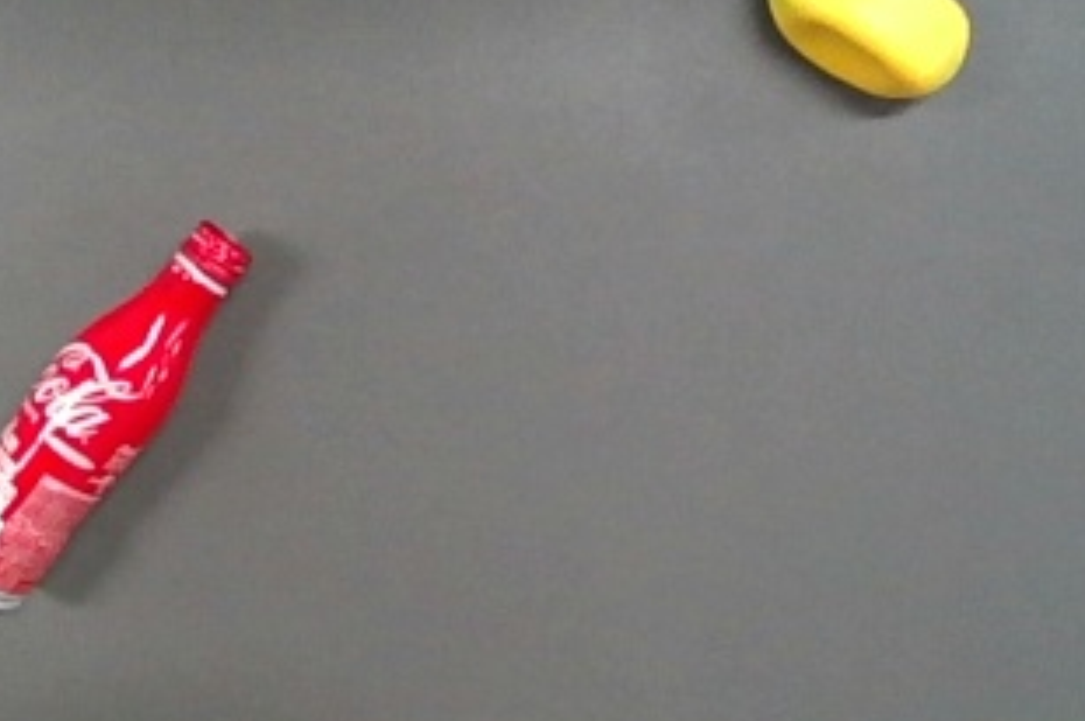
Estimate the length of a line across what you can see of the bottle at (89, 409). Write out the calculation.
Actual size: about 5.2 cm
Edges: (42, 373), (141, 450)
Size in the image = sqrt((141 - 42)^2 + (450 - 373)^2) = 125 px
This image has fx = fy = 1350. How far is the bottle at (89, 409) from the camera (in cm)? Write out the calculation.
Depth = focal length * actual size / size in the image = 1350 * 5.2 / 125 = 56.2 cm
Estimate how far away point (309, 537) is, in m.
0.61
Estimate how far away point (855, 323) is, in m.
0.59
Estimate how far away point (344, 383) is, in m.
0.60
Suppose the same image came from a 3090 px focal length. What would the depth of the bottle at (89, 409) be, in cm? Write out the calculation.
Depth = focal length * actual size / size in the image = 3090 * 5.2 / 125 = 128.5 cm
